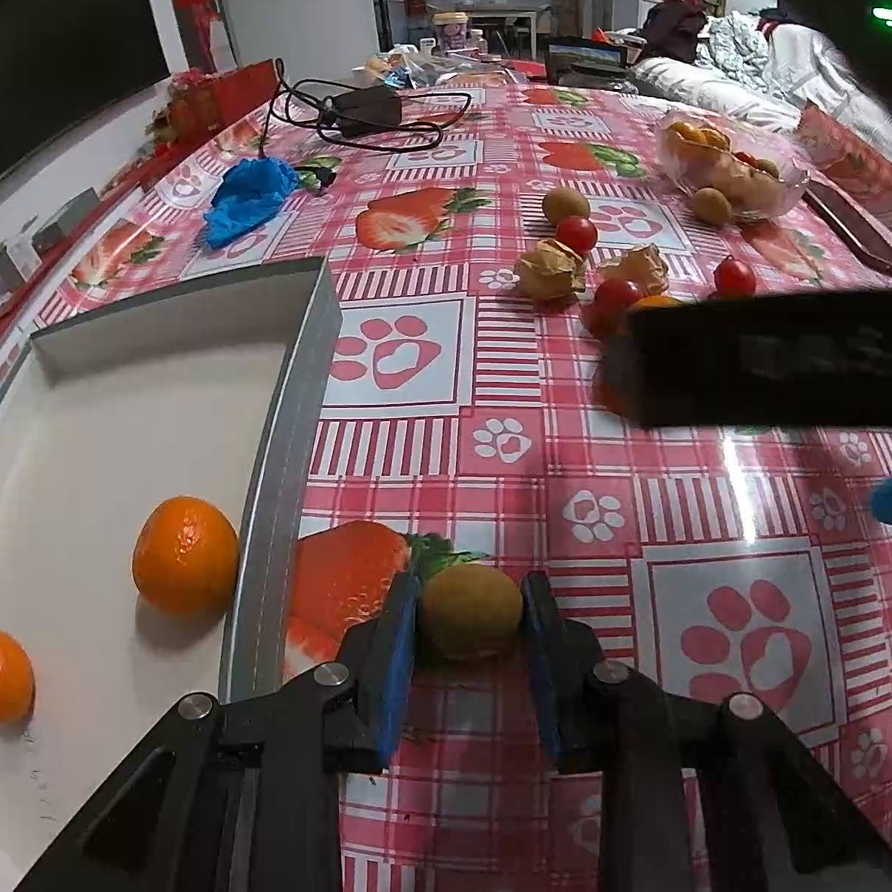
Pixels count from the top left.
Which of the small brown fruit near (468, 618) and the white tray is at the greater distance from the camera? the white tray
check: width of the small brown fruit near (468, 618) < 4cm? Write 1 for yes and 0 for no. 1
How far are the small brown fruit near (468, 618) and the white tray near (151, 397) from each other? ~18.1cm
